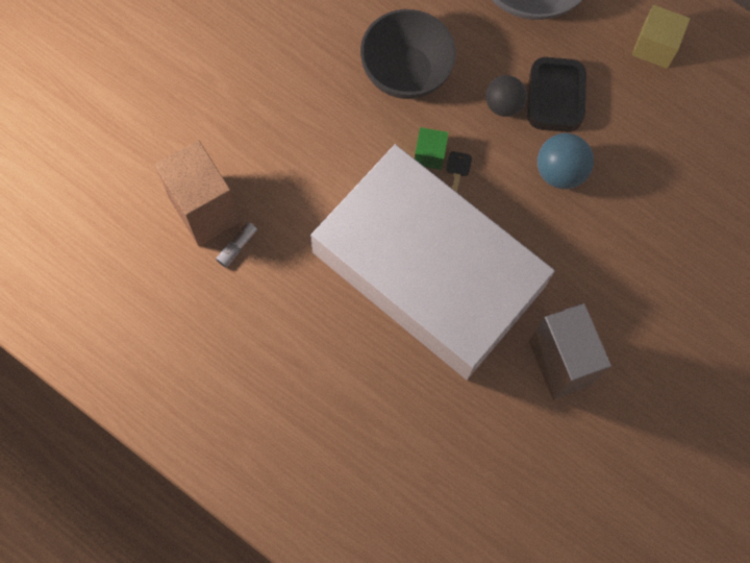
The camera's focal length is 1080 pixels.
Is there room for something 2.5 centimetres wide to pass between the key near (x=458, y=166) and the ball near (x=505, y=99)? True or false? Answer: True
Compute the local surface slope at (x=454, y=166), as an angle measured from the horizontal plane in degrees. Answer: Around 1 deg
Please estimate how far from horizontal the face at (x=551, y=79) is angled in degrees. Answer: Around 0 deg
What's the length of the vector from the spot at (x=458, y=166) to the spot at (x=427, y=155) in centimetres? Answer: Around 4.3 centimetres
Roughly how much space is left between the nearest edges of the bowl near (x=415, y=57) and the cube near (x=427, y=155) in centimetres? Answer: Around 3.2 centimetres
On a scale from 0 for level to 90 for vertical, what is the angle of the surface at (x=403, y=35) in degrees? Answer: Around 48 deg
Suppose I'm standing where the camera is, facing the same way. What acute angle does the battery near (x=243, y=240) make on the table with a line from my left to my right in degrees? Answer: Around 52 deg
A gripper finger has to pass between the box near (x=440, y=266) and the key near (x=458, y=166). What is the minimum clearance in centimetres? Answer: Around 0.9 centimetres
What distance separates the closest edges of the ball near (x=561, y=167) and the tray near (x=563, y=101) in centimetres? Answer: Around 1.9 centimetres
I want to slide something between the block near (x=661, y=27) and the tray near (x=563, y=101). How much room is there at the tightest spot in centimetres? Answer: Around 6.0 centimetres
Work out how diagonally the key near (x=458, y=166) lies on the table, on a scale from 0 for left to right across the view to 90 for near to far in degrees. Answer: Around 78 deg
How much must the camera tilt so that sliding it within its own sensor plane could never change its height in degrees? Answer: Around 17 deg
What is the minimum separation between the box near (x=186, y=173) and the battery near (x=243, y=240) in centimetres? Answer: Around 0.8 centimetres
